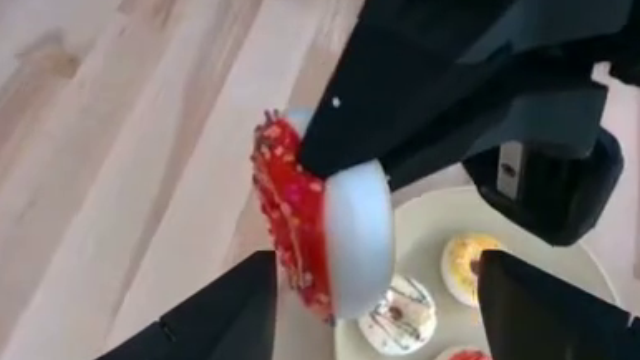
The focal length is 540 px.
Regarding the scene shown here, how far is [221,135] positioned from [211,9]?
3.96 inches

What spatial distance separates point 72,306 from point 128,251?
0.135 feet

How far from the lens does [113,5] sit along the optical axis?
14.81 inches

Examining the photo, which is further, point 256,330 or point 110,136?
point 110,136

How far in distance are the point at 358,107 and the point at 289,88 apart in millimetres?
283

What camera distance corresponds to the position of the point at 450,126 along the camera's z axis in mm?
112

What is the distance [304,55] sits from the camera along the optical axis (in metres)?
0.395

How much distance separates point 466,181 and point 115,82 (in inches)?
9.55

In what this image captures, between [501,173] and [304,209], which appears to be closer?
[304,209]

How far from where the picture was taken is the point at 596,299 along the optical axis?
83 millimetres

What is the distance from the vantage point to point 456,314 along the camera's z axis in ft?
1.106

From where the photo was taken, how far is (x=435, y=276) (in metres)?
0.343

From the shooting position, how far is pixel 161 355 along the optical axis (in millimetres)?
65

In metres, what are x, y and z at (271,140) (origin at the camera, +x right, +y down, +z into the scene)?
(-0.010, -0.008, 0.113)

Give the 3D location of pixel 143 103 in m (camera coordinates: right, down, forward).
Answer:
(-0.113, -0.049, 0.354)

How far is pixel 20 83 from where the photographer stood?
1.121 ft

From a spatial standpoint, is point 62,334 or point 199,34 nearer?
point 62,334
